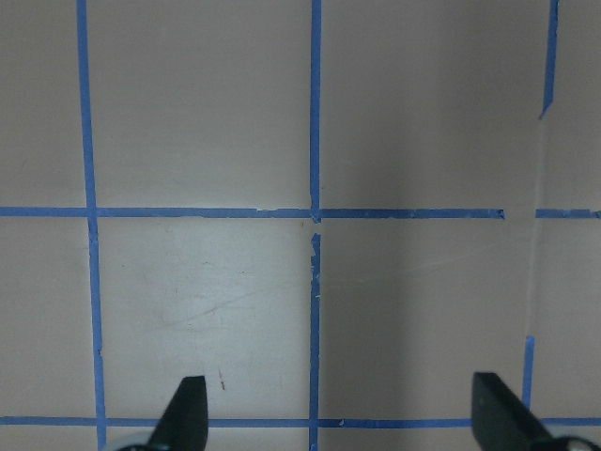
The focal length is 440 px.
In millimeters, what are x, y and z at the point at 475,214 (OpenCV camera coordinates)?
(185, -13, 468)

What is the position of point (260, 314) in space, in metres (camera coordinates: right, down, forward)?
(-0.047, 0.096, 0.480)

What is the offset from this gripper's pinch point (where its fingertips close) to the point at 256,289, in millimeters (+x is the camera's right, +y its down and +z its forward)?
(-63, 11, 316)

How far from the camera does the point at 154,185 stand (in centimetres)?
46.4

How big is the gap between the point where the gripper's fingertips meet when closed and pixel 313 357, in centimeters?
33.7

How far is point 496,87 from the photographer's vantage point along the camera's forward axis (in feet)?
1.49

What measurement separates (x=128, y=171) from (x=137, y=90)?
0.277 ft

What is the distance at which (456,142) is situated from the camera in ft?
1.51

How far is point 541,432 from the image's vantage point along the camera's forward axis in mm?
110

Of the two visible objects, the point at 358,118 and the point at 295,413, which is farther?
the point at 295,413

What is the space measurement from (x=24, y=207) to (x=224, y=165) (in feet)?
0.72

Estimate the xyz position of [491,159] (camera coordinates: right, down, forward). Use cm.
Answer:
(20.0, -7.2, 46.1)

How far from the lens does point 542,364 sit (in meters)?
0.49

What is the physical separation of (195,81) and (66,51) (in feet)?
0.45

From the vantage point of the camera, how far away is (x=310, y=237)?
18.52 inches

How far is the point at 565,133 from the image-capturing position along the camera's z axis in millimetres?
459

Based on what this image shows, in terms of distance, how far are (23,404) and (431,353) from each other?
464 millimetres

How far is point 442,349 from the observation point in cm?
48.5

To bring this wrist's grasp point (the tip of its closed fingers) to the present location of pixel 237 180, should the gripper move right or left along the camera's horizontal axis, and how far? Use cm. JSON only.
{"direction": "left", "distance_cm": 8.3}

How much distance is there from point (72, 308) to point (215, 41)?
1.068 feet

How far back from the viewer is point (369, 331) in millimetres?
482

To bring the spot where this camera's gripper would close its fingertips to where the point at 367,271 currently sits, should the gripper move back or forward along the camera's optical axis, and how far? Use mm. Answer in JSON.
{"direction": "forward", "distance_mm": 314}

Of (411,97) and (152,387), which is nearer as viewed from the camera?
(411,97)

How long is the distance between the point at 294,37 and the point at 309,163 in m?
0.13

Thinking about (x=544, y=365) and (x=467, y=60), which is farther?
(x=544, y=365)
